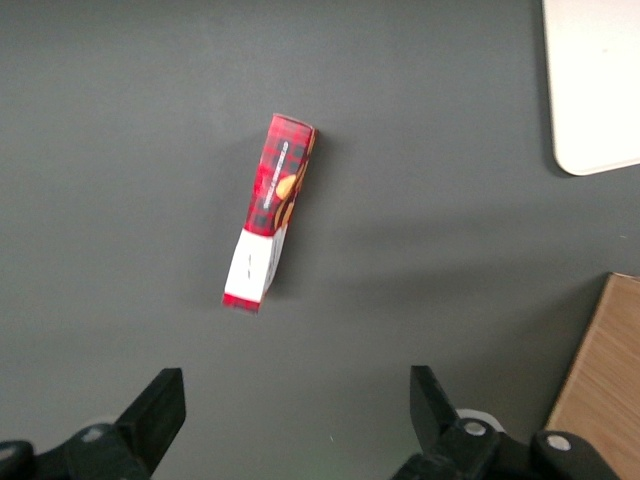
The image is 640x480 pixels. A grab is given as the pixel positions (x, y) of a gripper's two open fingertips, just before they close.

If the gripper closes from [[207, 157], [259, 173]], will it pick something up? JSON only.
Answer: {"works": false, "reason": "finger_hits_object"}

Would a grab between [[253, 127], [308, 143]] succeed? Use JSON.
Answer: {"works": false, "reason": "off_balance"}

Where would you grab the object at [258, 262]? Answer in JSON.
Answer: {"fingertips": [[242, 207], [288, 223]]}

